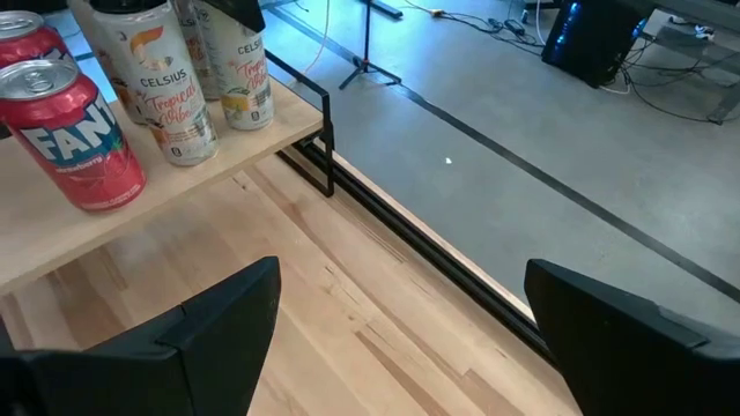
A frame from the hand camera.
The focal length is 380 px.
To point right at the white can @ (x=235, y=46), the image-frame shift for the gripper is up.
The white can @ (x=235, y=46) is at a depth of 358 millimetres.
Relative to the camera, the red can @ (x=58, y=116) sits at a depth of 264 millimetres.
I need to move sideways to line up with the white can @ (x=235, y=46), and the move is 149 millimetres to the left.
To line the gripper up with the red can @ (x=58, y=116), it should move 239 millimetres to the left and 24 millimetres up.
